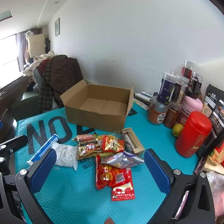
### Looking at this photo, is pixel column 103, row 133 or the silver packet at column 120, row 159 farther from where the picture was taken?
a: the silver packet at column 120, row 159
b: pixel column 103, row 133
b

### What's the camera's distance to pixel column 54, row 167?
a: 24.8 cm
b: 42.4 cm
a

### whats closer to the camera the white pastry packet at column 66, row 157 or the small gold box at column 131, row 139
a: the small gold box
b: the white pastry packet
b

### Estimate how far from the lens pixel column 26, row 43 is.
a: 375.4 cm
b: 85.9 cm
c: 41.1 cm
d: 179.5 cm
d

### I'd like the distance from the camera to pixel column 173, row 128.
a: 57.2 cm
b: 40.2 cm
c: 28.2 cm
b

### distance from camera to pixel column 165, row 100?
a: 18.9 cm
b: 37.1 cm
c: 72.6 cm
b

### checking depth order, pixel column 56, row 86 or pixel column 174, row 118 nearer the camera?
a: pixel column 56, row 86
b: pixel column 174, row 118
b

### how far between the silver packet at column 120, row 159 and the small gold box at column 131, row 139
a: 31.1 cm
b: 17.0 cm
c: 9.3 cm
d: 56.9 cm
c

